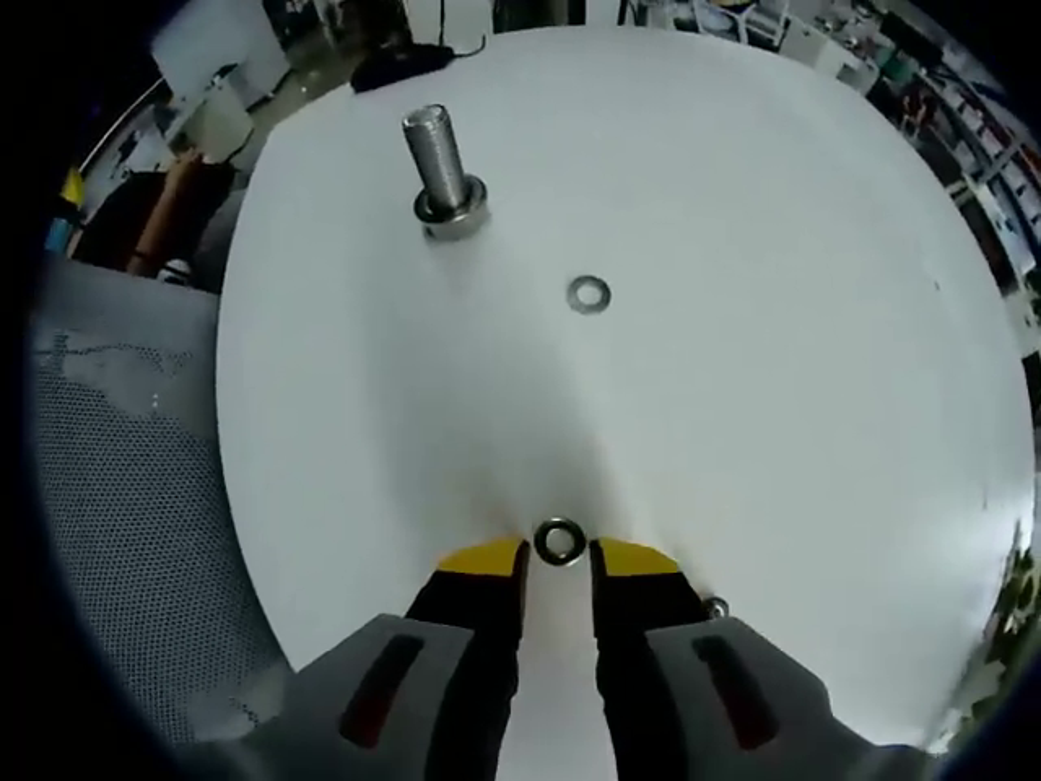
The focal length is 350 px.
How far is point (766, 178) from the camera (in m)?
0.172
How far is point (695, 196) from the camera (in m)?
0.164
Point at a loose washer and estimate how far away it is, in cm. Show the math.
Pixel: (588, 296)
Opposite edges: (566, 294), (610, 294)
Span in pixels = 610 - 566 = 44 px
Actual span ~ 2.0 cm
Depth = focal length * actual span / span in pixels = 350 * 2.0 / 44 = 15.9 cm
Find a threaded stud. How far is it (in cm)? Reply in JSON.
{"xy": [438, 165], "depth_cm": 11.7}
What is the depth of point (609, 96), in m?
0.193
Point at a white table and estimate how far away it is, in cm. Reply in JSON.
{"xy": [781, 326], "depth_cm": 14.3}
